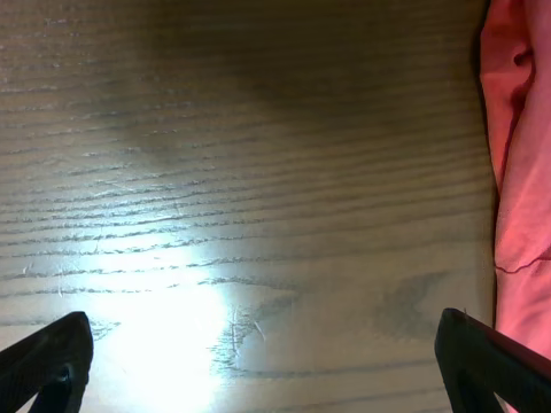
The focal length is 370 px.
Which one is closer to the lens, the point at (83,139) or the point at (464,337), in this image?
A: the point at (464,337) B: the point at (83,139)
A

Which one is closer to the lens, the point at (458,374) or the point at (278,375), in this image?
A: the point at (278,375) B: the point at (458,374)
B

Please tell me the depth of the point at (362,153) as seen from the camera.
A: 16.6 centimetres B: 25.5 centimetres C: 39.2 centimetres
A

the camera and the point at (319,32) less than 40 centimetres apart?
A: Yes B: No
A

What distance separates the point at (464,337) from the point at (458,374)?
0.9 centimetres

